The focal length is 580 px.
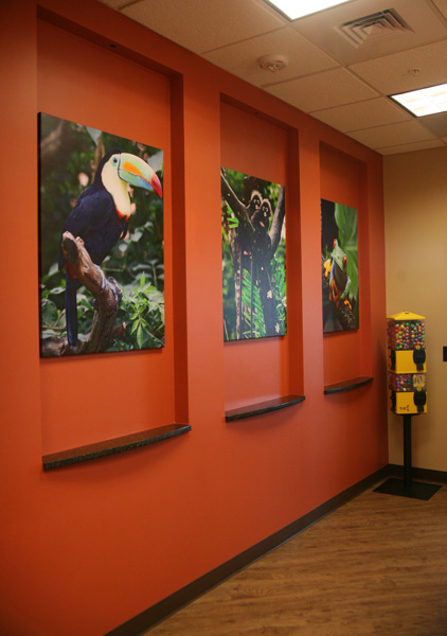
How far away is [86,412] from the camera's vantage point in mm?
2771

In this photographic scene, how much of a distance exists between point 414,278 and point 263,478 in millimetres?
2726

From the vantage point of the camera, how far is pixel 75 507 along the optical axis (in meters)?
2.59

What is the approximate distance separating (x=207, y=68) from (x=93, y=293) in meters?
1.58

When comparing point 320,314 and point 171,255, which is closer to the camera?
point 171,255

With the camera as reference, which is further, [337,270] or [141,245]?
[337,270]

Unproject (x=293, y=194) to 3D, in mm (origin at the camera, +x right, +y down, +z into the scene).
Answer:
(527, -924, 4348)

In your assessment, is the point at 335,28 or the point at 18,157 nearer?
the point at 18,157

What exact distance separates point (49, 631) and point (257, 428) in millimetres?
1768

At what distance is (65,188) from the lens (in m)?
2.65

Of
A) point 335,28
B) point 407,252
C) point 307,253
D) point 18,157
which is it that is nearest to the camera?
point 18,157

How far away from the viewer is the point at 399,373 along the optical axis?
512 cm

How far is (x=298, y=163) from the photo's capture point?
14.2ft

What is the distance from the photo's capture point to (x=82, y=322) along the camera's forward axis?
8.93ft

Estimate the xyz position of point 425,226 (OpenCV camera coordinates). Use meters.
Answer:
(1.90, -0.86, 5.48)

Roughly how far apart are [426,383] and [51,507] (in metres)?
4.01

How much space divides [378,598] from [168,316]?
6.49ft

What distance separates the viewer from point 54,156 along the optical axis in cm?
261

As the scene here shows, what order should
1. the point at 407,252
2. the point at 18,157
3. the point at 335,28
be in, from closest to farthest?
the point at 18,157 → the point at 335,28 → the point at 407,252

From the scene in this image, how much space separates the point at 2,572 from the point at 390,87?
3.60 metres

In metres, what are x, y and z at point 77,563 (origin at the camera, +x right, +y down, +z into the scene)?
(-0.65, 1.09, 2.59)

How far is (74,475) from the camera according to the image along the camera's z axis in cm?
259

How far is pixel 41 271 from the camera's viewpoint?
254cm
